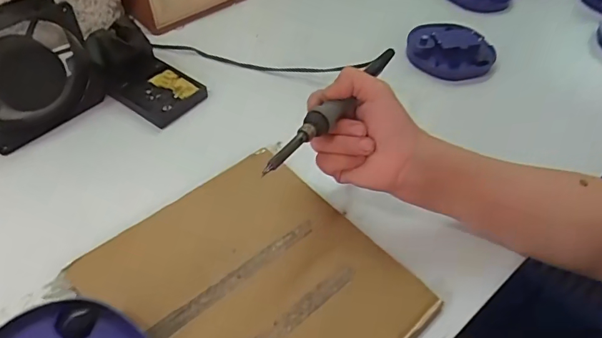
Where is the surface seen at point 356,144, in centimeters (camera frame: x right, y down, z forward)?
(4.5, -2.0, 37.3)

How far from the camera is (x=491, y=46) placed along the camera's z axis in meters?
0.60

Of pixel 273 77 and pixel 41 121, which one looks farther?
pixel 273 77

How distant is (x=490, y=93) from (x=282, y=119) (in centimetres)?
28.2

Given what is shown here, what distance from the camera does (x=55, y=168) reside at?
45.1 cm

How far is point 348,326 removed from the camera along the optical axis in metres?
0.35

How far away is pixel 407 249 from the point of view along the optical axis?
1.339ft

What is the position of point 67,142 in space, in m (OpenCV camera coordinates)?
(-0.238, -0.027, 0.461)

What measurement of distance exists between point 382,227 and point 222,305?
16.1 centimetres

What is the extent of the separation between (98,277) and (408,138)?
0.27 metres

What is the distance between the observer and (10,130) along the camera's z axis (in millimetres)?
442

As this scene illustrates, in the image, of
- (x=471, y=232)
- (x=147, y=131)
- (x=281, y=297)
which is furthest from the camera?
(x=147, y=131)

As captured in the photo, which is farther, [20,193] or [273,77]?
[273,77]

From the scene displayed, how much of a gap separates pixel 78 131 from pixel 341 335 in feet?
1.08

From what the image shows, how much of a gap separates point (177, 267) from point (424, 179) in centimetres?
21.7

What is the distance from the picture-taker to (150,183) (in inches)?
17.92

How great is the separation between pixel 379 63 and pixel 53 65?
0.32m

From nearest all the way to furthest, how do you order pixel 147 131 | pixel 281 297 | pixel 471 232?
pixel 281 297 < pixel 471 232 < pixel 147 131

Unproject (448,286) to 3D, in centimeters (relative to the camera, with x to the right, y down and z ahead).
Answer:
(12.3, 9.9, 38.1)

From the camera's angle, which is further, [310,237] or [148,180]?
[148,180]

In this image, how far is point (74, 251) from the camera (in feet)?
1.32

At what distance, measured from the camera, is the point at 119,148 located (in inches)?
18.42

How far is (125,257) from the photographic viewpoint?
0.37 metres
